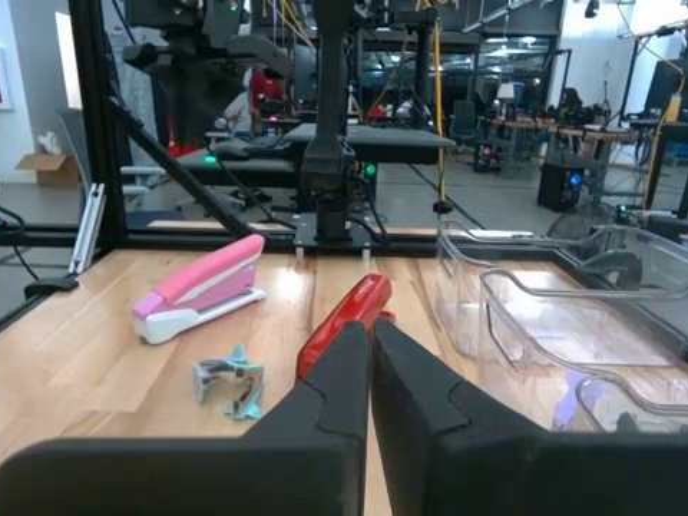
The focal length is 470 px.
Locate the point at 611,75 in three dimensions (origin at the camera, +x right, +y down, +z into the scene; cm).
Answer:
(272.9, -186.8, 484.0)

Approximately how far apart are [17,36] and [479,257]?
5893 mm

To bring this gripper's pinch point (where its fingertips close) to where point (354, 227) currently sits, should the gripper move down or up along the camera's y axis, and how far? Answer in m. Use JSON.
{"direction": "up", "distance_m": 0.072}

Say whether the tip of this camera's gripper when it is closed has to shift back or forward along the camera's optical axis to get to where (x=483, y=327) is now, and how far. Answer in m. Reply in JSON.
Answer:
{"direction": "forward", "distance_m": 0.297}

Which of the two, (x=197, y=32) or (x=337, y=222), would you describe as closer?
(x=197, y=32)

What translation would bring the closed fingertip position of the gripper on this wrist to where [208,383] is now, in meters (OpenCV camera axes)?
(-0.126, 0.091, 0.295)

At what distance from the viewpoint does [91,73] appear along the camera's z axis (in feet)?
2.18

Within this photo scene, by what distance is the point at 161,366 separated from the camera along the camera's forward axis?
1.429 ft

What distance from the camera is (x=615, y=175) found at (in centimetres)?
467.9

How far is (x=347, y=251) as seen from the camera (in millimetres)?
766

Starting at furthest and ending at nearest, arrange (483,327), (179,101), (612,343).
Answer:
(612,343) → (179,101) → (483,327)

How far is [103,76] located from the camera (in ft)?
2.21

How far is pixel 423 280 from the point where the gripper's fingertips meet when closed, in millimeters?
574

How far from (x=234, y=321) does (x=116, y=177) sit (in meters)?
0.36

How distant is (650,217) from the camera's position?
3612 millimetres

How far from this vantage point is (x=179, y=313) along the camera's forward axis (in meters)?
0.48

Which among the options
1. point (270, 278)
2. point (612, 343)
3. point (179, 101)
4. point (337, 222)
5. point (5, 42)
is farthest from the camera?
point (5, 42)

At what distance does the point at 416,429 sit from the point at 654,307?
58.0cm

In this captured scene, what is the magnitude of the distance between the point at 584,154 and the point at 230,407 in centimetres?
512.4

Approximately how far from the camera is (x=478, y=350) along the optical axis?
0.45 m

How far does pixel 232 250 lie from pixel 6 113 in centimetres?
584.7

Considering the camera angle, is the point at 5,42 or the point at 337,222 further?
the point at 5,42

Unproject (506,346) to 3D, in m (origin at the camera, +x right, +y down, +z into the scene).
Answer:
(0.123, 0.067, 0.357)

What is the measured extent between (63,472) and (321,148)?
2.317ft

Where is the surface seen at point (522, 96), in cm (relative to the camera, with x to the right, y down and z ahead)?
(195.3, -176.8, 517.6)

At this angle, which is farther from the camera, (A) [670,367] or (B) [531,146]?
(B) [531,146]

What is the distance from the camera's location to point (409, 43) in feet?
5.34
